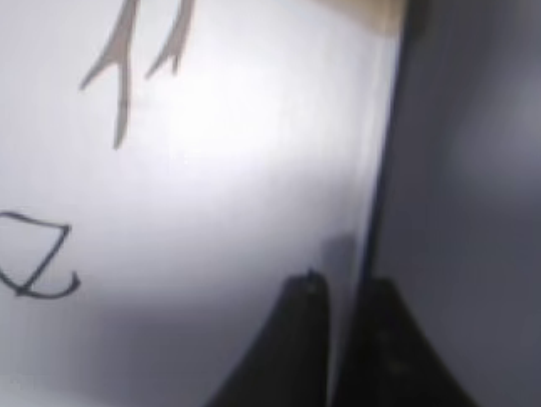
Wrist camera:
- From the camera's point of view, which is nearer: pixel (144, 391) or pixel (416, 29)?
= pixel (416, 29)
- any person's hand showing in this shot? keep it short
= no, none visible
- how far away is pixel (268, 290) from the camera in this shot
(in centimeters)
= 14.1
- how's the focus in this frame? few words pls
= soft and blurry overall
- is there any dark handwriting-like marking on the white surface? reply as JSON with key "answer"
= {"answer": "yes"}
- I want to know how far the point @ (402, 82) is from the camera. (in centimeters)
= 13.0
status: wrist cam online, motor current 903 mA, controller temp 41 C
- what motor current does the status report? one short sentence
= The motor current is 903 mA.
